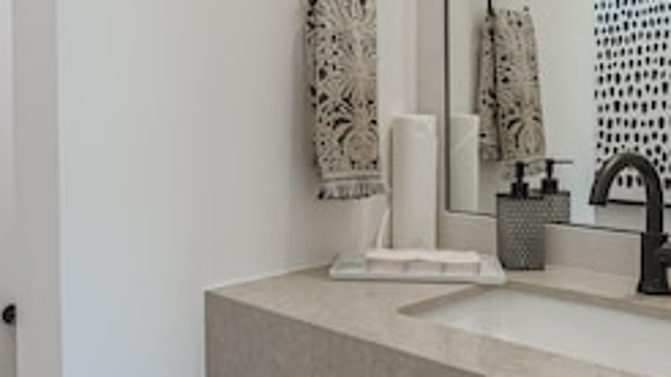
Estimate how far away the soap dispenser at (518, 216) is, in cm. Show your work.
Edge pixels: (521, 162), (521, 271)
Physical size ≈ 21.9 cm
Apparent size = 271 - 162 = 109 px
Focal length ≈ 710 px
Depth = focal length * physical size / apparent size = 710 * 21.9 / 109 = 142.7 cm
